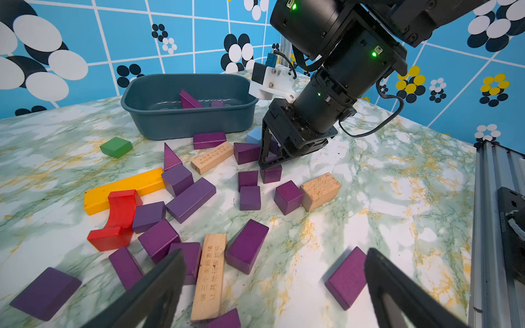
In the picture from the camera on the wrist, what's the up/down difference between the purple brick at (345, 284) and the gripper's direction line? Answer in centimetres. Format: JSON Use signs: + is up.
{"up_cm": -11.9}
How far would my fingertips travel in a straight line to get to the green cube? Answer in centimetres. Format: JSON
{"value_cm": 33.8}
is the yellow bar at (146, 182) on the gripper's right side
Format: JSON
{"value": false}
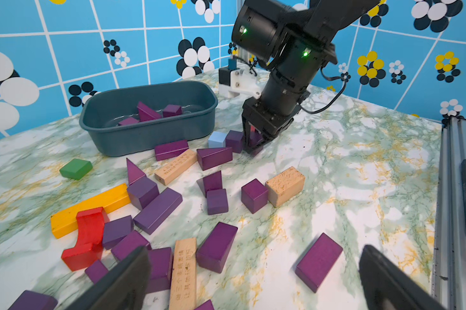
In the picture from the camera on the wrist, what's the up/down difference between the purple brick at (313, 268) and the gripper's direction line? Answer in centimetres. Format: JSON Positive means up.
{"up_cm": -14.9}
How far would my fingertips travel in a straight line to get to the green cube? Answer in centimetres. Format: JSON
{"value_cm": 38.0}
is the purple brick at (313, 268) on the gripper's right side
Format: JSON
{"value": true}
